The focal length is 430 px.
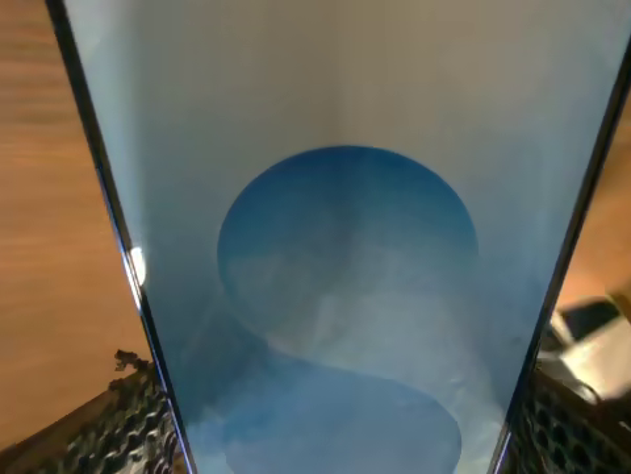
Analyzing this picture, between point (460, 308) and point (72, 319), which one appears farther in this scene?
point (72, 319)

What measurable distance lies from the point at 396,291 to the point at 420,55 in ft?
0.13

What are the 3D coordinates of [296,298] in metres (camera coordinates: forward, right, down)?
(0.080, -0.003, 0.011)

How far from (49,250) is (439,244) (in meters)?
0.18

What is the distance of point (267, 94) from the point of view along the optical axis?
0.07 m

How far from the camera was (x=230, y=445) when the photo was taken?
9.7 centimetres

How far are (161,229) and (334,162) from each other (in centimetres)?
3.2

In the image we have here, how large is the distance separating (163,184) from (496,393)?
3.02 inches

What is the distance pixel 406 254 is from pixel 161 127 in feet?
0.15

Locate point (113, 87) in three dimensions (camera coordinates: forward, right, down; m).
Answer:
(0.067, -0.030, -0.022)

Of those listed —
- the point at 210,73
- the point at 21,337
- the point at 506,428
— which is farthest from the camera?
the point at 21,337

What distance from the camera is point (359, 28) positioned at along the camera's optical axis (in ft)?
0.20

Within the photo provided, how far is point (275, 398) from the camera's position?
9.0 cm

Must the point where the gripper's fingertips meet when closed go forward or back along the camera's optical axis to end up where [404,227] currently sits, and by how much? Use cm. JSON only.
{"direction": "back", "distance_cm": 2.0}

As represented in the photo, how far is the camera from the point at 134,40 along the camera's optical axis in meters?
0.06

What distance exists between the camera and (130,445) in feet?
0.24

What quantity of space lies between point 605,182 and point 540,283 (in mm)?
333

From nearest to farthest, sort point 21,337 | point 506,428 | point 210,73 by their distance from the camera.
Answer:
point 210,73, point 506,428, point 21,337

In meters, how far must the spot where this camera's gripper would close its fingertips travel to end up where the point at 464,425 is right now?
0.03

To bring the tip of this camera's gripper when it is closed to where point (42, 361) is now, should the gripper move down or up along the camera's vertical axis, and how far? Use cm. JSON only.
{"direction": "down", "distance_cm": 3.7}

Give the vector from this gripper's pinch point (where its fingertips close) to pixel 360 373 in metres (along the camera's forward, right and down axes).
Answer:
(-0.008, 0.002, -0.006)

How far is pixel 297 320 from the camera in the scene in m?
0.08

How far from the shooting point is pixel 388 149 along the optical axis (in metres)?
0.07

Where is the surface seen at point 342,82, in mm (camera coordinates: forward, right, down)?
(66, 4, -24)

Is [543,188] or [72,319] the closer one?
[543,188]

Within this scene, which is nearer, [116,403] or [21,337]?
[116,403]

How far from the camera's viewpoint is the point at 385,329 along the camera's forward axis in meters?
0.08
